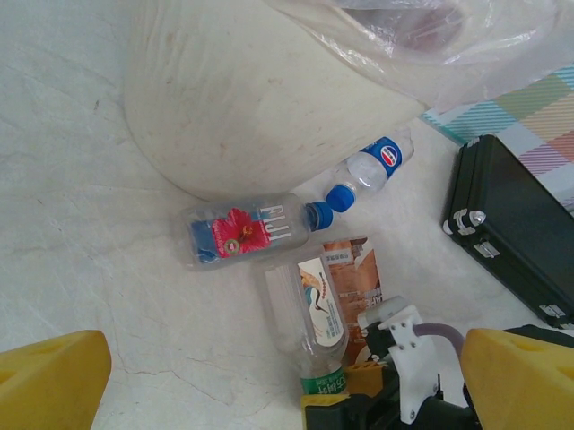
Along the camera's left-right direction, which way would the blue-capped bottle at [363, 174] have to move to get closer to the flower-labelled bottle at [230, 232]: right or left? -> left
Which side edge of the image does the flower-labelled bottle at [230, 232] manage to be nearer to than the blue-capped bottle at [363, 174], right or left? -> left
